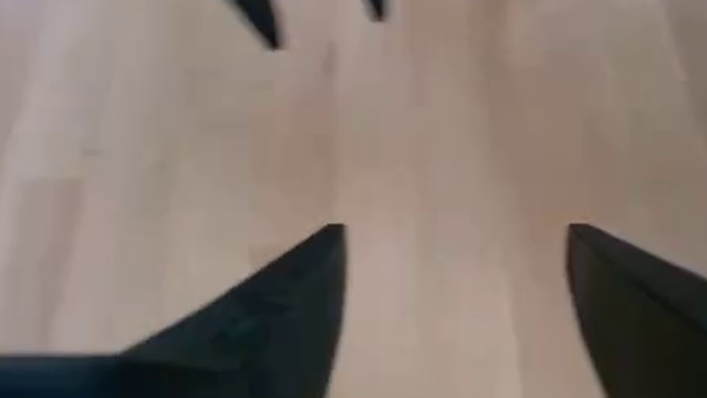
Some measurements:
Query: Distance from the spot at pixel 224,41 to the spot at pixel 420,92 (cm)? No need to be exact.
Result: Estimated: 13 cm.
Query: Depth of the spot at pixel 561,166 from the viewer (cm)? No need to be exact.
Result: Its depth is about 31 cm.
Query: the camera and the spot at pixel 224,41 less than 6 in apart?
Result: No.
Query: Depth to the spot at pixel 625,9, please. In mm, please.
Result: Approximately 353 mm.
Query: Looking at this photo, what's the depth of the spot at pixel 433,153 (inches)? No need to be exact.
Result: About 13 in from the camera.
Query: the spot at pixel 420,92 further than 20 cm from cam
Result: Yes.
